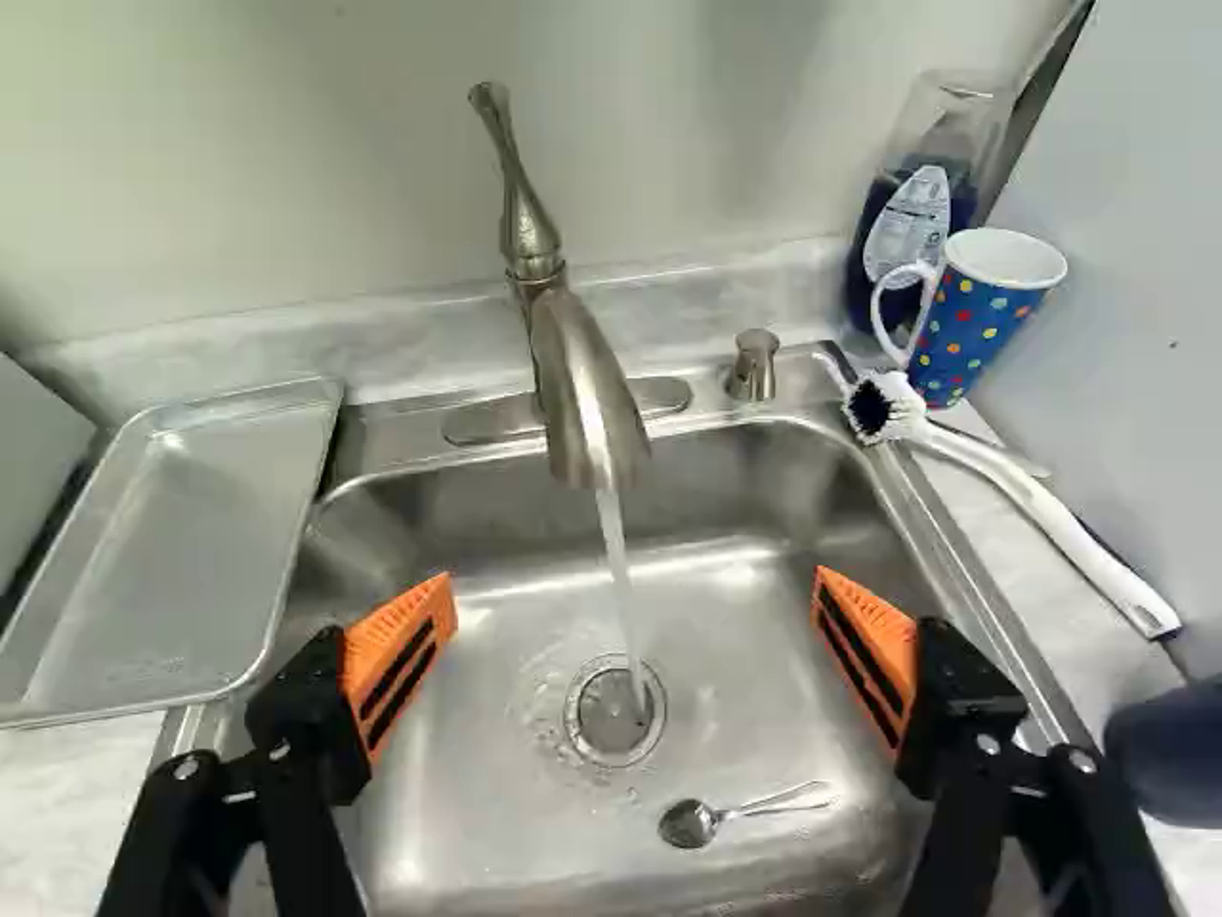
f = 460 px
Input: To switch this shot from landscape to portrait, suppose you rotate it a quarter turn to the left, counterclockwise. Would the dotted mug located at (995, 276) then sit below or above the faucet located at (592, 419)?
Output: above
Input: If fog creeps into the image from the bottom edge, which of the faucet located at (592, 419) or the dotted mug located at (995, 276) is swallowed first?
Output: the faucet
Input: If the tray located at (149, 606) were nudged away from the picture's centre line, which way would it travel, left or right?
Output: left
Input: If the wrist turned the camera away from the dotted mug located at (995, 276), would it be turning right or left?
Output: left
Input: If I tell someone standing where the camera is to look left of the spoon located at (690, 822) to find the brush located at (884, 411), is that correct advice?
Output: no
